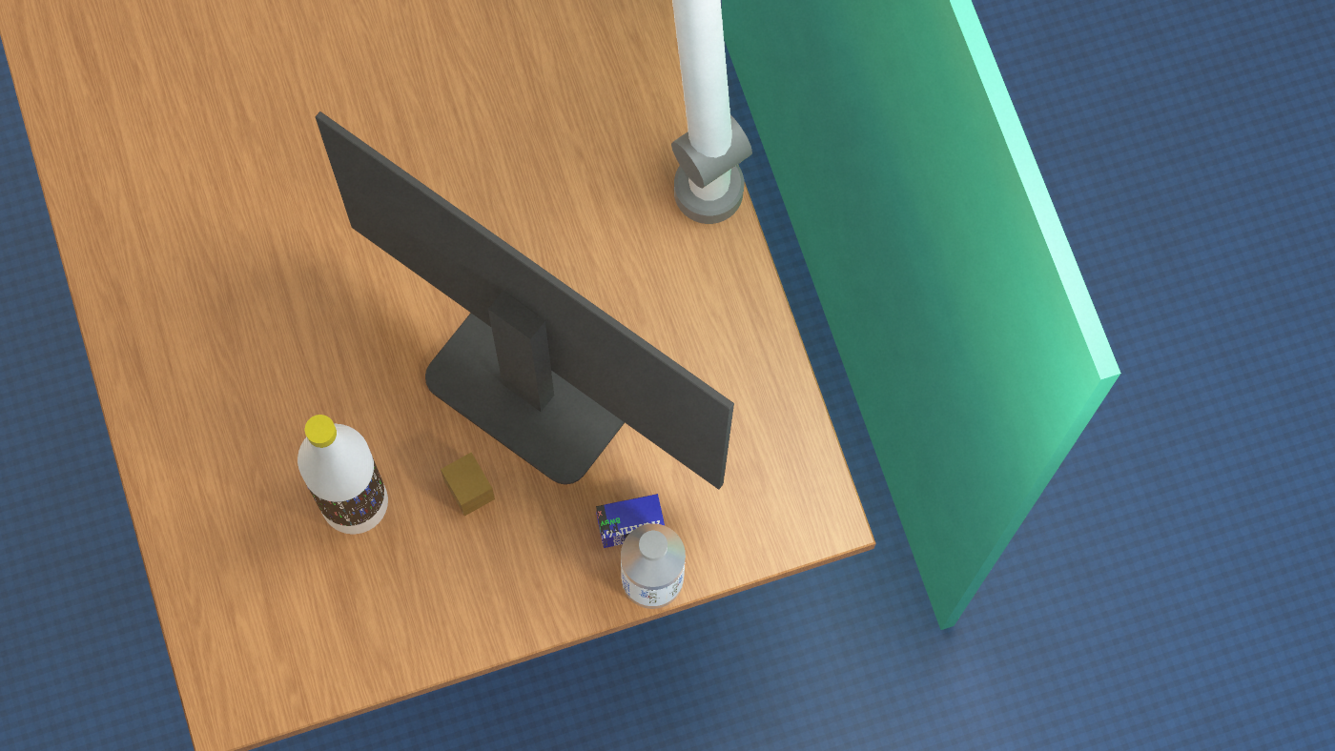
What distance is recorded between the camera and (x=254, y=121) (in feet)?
9.209

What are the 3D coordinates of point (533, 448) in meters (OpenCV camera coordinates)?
(-0.151, 0.082, 2.684)

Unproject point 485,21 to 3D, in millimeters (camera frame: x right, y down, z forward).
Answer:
(-218, -425, 2848)

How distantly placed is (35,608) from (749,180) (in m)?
1.217

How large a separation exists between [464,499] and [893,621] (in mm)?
968

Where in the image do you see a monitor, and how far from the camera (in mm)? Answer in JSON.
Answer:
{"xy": [540, 334], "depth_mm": 2463}

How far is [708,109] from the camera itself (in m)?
2.529

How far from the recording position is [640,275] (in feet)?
9.041

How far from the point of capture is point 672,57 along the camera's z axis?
283.7 centimetres

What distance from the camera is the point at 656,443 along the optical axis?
2.586 metres

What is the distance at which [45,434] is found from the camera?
11.349 feet

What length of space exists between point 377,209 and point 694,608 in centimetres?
107.3

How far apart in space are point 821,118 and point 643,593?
0.819m

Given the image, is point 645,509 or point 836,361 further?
point 836,361

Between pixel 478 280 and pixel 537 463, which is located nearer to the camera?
pixel 478 280

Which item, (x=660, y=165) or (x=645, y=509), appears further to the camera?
(x=660, y=165)

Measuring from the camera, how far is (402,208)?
244.1 centimetres

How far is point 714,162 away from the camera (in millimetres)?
2630
